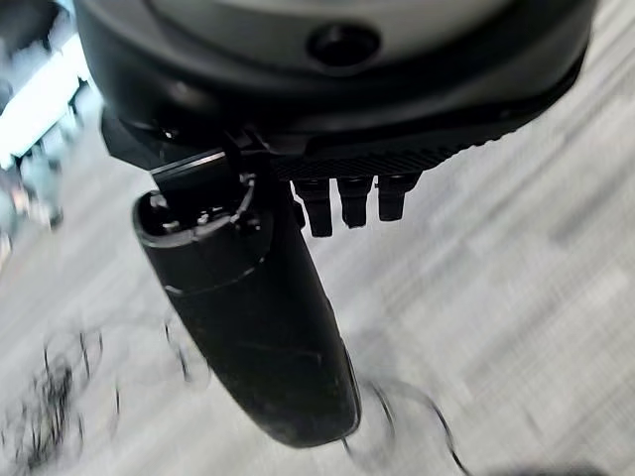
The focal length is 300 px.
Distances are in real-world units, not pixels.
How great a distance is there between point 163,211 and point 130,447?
1.000m

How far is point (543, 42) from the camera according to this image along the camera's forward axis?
0.146 feet

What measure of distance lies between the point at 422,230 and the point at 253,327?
64.5cm

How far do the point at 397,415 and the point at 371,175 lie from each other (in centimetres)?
60.6

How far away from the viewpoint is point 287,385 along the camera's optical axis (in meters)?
0.084

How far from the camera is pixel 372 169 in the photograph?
0.070m

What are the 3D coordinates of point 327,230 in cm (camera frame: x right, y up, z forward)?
(0.7, 0.9, 16.8)

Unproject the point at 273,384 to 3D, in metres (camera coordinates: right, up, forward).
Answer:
(-0.011, -0.037, 0.082)

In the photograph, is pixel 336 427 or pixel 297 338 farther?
pixel 336 427

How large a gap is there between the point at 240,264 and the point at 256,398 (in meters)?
0.045

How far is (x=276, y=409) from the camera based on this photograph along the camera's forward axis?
8.7cm

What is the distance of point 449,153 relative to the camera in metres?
0.064

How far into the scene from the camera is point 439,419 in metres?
0.534

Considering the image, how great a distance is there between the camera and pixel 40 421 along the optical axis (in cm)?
97.8

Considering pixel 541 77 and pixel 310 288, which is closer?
pixel 541 77

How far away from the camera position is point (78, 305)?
1.098 meters

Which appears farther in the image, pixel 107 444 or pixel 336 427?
pixel 107 444

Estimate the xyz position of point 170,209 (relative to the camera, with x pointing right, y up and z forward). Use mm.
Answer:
(-29, 8, 62)

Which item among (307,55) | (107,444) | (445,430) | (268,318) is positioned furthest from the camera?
(107,444)

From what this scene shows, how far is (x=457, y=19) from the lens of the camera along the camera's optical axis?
0.136 ft

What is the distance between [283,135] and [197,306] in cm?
4.0

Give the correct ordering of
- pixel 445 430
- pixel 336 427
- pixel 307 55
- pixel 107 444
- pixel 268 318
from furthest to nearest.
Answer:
pixel 107 444, pixel 445 430, pixel 336 427, pixel 268 318, pixel 307 55

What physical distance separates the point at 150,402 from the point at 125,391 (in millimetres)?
108
